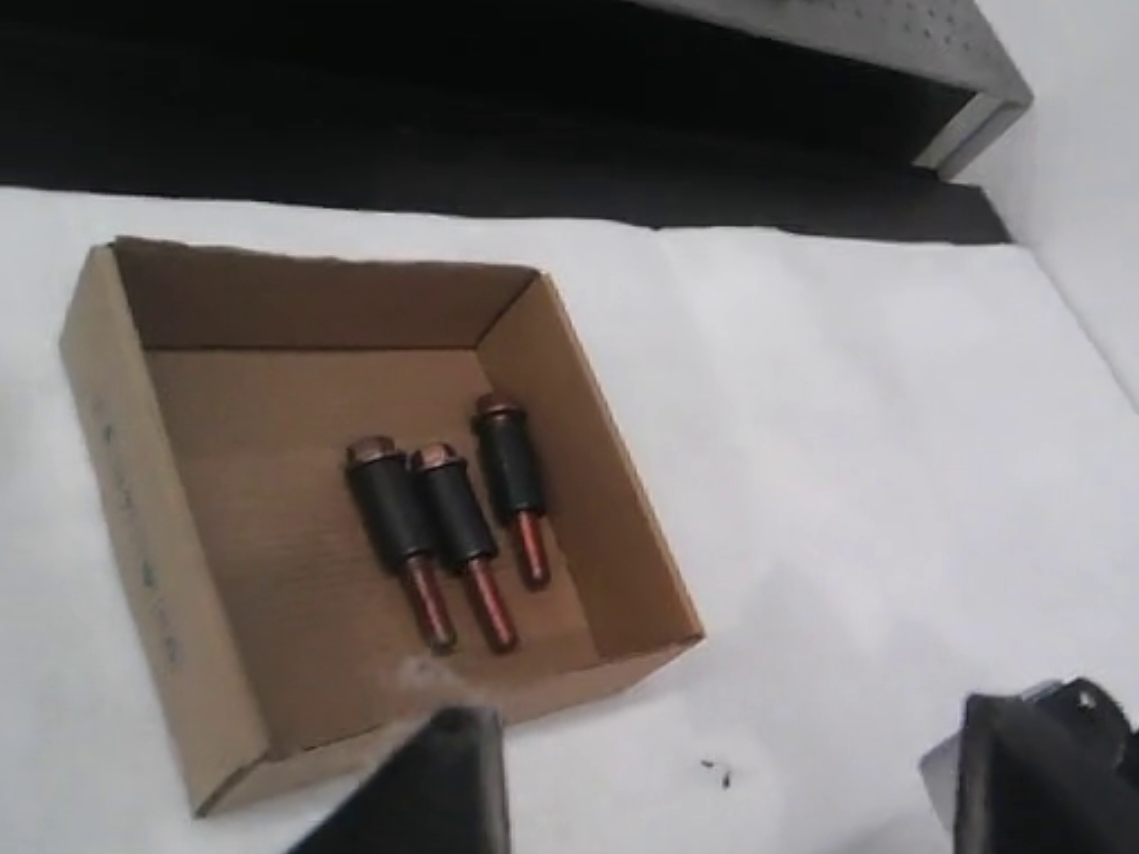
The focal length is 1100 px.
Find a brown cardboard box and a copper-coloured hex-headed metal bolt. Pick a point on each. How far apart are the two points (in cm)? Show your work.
Brown cardboard box: at (227, 366), depth ≈ 36.1 cm
Copper-coloured hex-headed metal bolt: at (375, 471), depth ≈ 35.9 cm
Offset in the image plane ≈ 5.9 cm
Depth offset = 36.1 - 35.9 = 0.2 cm
Straight-line distance = √(offset in the image plane² + depth offset²) = √(5.9² + 0.2²) = 5.9 cm
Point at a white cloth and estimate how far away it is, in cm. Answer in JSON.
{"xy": [920, 500], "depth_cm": 55.2}
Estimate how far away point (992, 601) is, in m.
0.55
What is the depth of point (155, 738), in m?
0.29
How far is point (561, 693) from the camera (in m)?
0.35
